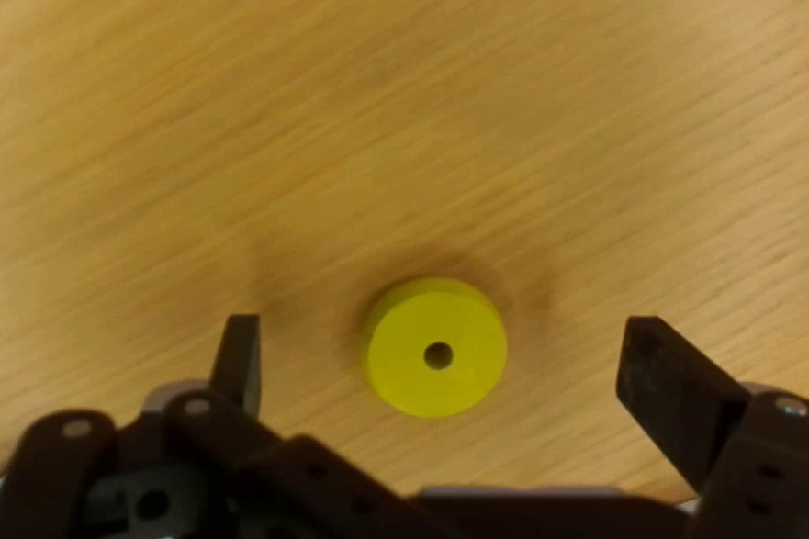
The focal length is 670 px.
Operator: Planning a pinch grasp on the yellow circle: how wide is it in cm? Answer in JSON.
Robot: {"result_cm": 3.4}
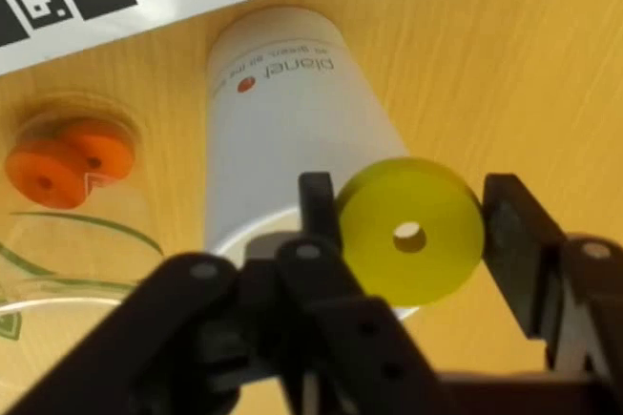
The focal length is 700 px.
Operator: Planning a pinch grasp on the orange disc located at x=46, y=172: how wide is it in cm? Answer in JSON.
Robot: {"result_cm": 3.2}
